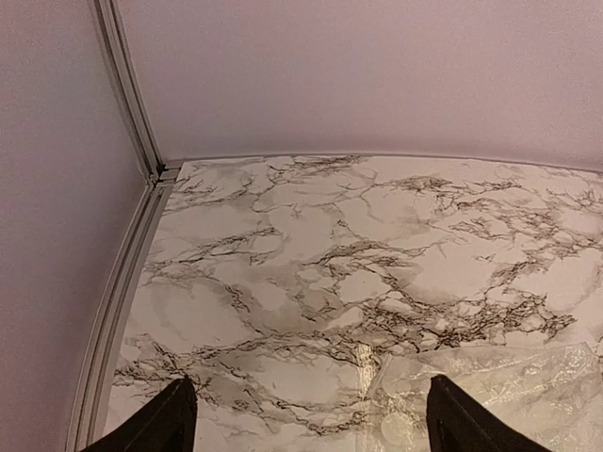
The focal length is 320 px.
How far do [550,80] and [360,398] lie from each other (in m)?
0.578

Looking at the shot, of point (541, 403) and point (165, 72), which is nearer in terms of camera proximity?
point (541, 403)

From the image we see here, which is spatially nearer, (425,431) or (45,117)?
(425,431)

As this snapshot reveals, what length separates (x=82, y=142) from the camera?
1.117 ft

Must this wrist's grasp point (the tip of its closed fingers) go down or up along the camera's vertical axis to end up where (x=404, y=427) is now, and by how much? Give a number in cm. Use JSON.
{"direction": "down", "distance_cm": 12.5}

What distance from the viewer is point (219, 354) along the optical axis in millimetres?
294

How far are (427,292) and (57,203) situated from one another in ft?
1.454

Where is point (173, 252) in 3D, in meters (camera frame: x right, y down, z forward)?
(-0.169, 0.026, 0.378)

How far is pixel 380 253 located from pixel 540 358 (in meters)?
0.233

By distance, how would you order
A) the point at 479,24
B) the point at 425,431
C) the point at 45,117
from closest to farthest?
the point at 425,431 → the point at 45,117 → the point at 479,24

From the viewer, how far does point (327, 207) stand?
1.399ft

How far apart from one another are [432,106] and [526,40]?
20.3 cm

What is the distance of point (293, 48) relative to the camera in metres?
0.399

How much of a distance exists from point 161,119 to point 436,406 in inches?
21.21

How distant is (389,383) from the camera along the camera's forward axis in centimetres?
27.2

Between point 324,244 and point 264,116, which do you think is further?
point 264,116

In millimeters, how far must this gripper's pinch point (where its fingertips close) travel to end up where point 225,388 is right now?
217

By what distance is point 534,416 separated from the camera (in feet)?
0.757

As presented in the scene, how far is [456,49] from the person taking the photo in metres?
0.388

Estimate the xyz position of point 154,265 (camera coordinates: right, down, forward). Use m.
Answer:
(-0.192, 0.041, 0.366)

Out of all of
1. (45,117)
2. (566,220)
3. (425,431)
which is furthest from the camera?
(566,220)

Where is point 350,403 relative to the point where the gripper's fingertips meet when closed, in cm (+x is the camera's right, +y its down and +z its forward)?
(3.8, 10.4, 16.9)

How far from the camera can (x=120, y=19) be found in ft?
1.109

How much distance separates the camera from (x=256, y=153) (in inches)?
20.63

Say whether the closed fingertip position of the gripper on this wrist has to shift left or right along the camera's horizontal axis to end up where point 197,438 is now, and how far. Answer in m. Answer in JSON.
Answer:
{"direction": "left", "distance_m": 0.101}

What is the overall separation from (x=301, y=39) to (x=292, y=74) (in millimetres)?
58

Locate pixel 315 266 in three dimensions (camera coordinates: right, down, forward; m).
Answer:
(0.009, 0.039, 0.365)
